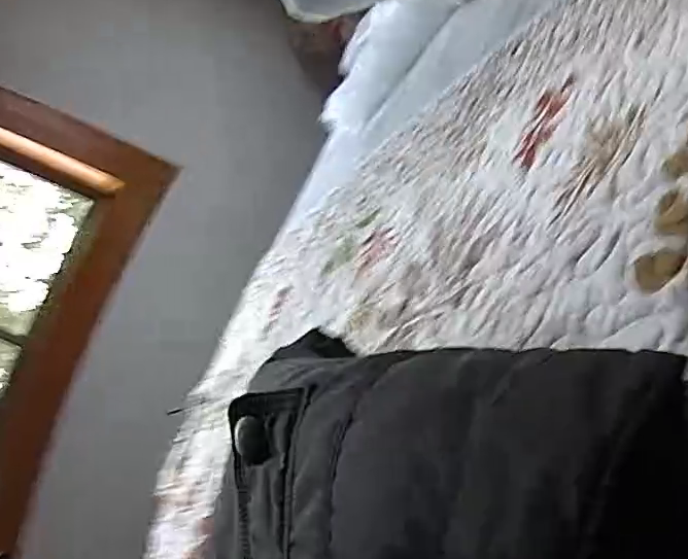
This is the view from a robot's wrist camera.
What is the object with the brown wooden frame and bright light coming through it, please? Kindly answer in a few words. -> A window
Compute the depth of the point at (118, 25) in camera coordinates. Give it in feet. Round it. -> 7ft
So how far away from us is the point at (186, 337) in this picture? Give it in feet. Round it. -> 6ft
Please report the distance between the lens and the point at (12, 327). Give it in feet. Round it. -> 6ft
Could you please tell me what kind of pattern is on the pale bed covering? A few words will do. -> A floral pattern
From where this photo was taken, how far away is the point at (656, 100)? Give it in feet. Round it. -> 1ft
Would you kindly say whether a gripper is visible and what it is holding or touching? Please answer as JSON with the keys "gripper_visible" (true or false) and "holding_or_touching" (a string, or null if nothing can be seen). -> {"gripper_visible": false, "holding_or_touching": null}
